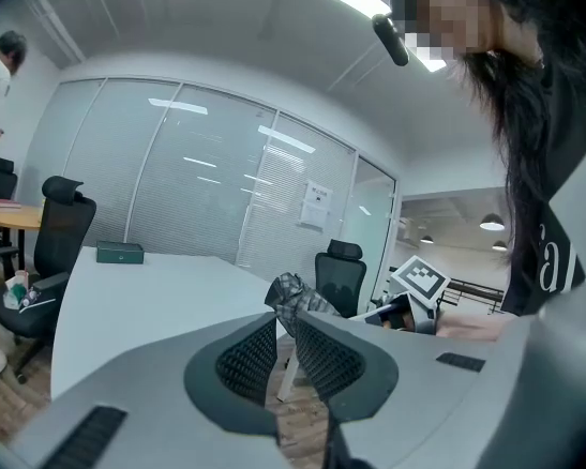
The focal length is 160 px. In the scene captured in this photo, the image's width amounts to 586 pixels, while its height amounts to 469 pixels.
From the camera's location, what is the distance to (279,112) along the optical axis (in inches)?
57.11

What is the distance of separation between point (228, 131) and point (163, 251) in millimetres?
1248

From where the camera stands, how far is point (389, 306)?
0.180 metres

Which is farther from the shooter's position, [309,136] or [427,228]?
[427,228]

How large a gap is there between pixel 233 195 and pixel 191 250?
61.4cm

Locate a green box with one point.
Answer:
[120, 253]

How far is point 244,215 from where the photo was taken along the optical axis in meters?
1.423

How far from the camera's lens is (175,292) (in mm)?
524

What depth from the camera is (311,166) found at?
1644 mm

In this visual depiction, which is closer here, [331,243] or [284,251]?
[331,243]

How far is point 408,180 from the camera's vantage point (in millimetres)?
2291

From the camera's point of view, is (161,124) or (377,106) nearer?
(161,124)

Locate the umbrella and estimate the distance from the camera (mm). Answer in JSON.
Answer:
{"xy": [287, 292], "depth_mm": 235}

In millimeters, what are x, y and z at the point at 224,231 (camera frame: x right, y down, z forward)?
(-609, -24, 1363)

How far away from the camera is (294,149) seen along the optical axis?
5.104 ft

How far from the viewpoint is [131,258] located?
0.564 meters

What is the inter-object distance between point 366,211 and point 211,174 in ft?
6.114

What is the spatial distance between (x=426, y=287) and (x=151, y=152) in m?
1.836

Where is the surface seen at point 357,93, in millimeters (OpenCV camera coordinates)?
(974, -2055, 1851)
